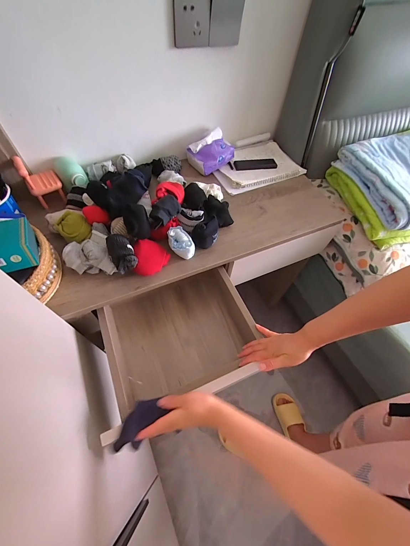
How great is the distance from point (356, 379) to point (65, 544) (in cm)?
111.5

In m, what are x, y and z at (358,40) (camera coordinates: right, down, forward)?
(0.336, -0.511, 0.507)

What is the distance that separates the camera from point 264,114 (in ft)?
3.13

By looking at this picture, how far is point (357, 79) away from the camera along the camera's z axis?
0.60 metres

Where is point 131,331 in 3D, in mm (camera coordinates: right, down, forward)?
(-190, 150, 596)

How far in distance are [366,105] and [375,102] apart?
0.03m

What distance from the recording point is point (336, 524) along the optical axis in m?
0.25

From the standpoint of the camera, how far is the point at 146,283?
0.52m

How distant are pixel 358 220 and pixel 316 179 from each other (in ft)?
0.64

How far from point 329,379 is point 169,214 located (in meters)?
1.03

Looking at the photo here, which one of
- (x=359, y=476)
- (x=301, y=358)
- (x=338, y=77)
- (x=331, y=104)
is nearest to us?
(x=301, y=358)

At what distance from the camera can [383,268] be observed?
0.66m

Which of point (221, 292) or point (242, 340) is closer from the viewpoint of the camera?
point (242, 340)

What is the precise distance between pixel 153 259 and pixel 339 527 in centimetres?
48.2

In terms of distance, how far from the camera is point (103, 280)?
0.51 meters

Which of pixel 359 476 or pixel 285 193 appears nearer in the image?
pixel 359 476

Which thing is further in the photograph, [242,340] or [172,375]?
[242,340]

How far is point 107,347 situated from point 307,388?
0.97 metres

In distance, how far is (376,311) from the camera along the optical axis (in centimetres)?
36.5

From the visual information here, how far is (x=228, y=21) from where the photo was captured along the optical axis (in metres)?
0.51

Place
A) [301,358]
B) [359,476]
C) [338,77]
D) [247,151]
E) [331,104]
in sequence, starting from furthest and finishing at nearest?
[247,151] > [331,104] > [338,77] > [359,476] > [301,358]

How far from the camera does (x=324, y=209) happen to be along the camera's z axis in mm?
675

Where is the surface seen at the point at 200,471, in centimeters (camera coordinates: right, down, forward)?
(-1.9, 80.1, 93.1)
